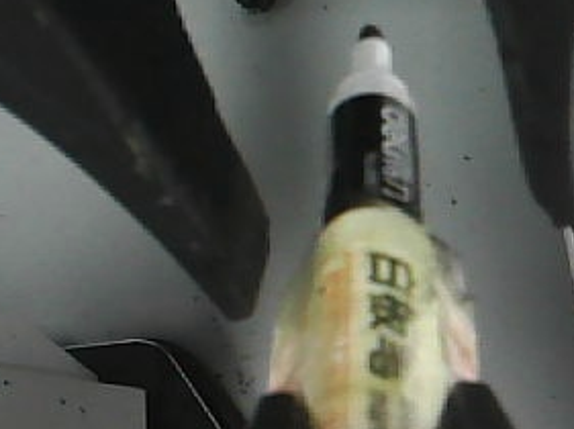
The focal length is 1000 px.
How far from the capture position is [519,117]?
0.130 metres

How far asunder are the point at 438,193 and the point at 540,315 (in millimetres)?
192

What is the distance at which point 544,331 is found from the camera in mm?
1112

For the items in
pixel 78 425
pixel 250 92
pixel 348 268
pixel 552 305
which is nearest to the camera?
pixel 348 268

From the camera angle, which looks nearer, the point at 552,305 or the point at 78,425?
the point at 78,425

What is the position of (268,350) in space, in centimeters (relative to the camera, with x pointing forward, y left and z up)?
(114.2, 2.0, -15.4)

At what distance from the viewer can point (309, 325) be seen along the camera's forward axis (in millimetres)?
123

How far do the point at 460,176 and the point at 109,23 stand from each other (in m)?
1.097

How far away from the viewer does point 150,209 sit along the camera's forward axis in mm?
140

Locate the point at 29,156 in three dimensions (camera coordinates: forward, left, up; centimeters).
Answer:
(127.5, 31.8, 7.3)

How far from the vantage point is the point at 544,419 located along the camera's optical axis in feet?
3.516

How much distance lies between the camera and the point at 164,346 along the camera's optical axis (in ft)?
3.418

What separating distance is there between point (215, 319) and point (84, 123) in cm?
104.4

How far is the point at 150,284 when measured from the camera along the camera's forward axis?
119.0 cm

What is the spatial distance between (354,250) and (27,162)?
1.194m

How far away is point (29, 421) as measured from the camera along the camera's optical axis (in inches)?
28.80

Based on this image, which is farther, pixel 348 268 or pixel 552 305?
pixel 552 305

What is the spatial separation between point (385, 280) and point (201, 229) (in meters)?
0.031

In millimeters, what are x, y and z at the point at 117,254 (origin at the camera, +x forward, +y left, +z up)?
(1210, 200, -47)

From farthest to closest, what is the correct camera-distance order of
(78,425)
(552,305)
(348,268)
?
1. (552,305)
2. (78,425)
3. (348,268)

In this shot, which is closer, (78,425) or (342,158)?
(342,158)

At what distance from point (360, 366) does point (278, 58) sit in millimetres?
1210

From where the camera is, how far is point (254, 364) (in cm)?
113.7
